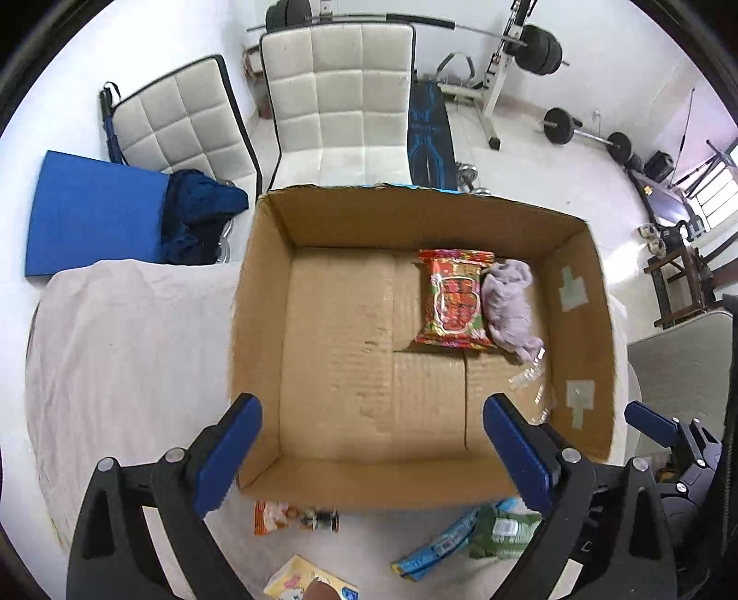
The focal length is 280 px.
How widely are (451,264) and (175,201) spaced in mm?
736

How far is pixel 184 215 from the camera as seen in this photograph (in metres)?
0.606

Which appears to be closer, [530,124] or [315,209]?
[315,209]

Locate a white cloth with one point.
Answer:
(129, 351)

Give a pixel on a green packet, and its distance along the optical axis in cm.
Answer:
(501, 531), 21.6 cm

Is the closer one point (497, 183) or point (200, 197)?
point (200, 197)

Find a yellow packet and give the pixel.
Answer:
[309, 584]

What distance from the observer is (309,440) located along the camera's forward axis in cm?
26.7

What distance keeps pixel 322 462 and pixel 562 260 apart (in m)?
0.343

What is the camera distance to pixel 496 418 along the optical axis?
0.316 ft

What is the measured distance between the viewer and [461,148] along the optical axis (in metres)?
1.306

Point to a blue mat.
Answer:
[92, 213]

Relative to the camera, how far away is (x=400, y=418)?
276mm

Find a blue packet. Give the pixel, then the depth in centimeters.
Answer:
(438,543), 23.5 centimeters

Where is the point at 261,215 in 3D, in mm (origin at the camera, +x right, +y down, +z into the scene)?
(-95, -84, 223)

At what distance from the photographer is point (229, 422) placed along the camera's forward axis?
0.084m

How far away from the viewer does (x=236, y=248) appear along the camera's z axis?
2.187 feet

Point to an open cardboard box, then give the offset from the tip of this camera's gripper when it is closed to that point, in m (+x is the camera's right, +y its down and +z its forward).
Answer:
(258, 323), offset (-0.097, -0.025, 0.102)

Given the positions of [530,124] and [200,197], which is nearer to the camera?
[200,197]

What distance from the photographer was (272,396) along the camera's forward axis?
25.6 centimetres

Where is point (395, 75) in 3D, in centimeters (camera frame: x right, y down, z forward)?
(6.2, -60.6, 53.6)

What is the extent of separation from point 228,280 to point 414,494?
11.97 inches

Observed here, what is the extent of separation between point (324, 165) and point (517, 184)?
1.073m
